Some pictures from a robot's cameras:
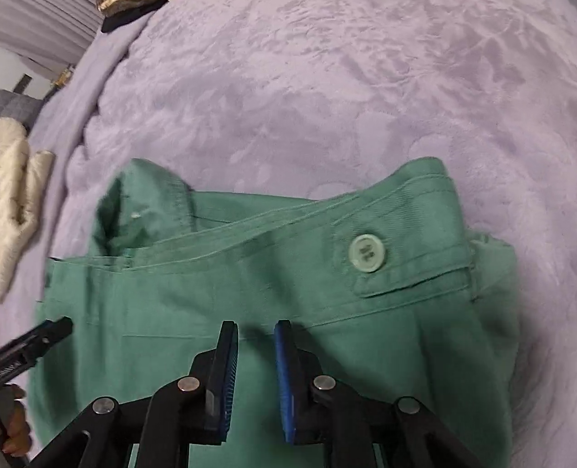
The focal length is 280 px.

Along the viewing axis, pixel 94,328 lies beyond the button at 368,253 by 7.2 cm.
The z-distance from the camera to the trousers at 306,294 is 14.0 cm.
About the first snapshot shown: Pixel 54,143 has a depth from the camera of 44.7 cm.
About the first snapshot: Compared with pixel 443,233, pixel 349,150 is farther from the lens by 3.5 cm.
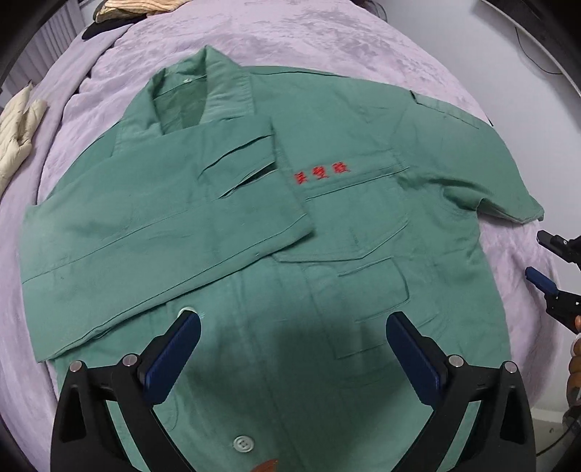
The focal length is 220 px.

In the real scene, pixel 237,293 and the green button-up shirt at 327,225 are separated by 9.3 cm, point to point.
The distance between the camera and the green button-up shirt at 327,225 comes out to 18.9 cm.
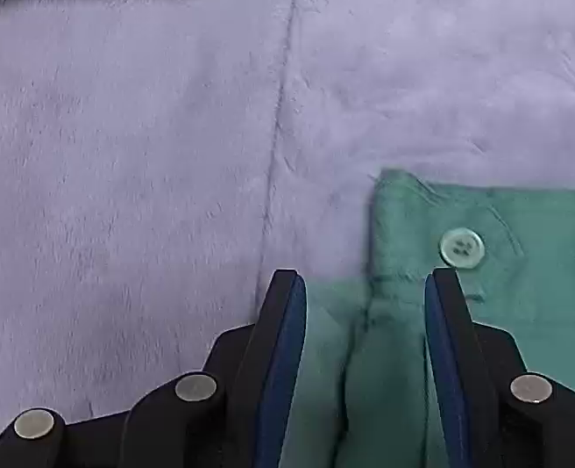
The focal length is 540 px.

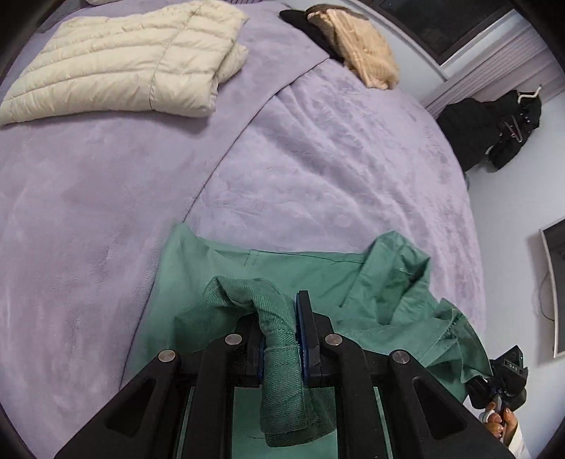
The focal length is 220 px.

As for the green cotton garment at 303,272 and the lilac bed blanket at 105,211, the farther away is the green cotton garment.
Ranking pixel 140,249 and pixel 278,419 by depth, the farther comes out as pixel 140,249.
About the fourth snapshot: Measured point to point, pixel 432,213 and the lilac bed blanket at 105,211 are 60.4 cm apart.
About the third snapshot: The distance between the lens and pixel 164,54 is 18.5 cm.
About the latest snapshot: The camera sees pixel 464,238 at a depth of 49.2 cm.
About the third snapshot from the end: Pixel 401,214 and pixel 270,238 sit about 12.6 cm from each other.
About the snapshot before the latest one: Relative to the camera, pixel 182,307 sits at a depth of 17.6 cm.
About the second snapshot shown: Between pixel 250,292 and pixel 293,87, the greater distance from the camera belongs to pixel 293,87.
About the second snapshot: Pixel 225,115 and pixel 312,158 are 11.0 cm apart.
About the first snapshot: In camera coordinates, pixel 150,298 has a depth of 17.5 cm.
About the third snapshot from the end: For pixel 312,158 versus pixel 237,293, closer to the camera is pixel 237,293.
